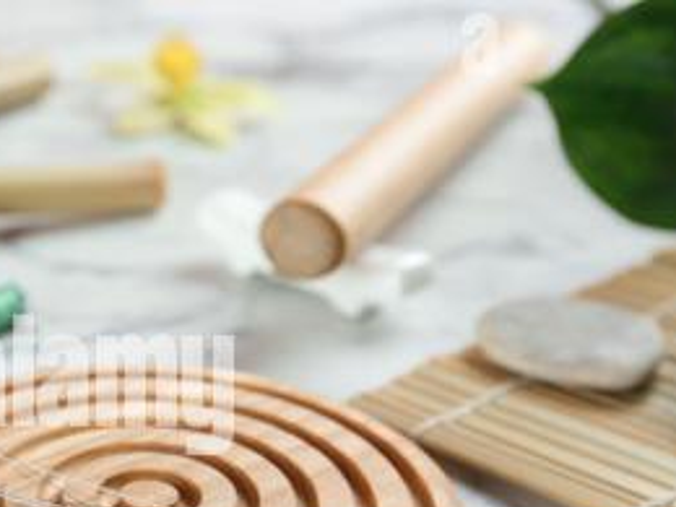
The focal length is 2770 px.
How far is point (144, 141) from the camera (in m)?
0.639
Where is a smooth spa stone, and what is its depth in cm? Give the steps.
Location: (573, 344)
Endpoints: (479, 331), (661, 354)
Size in the image = √((661 - 479)² + (354 - 331)²) = 183 px
Actual size ≈ 3.4 cm
Distance = focal length × actual size / size in the image = 2770 × 3.4 / 183 = 51.5 cm
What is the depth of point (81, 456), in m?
0.480
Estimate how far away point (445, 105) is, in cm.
60.7
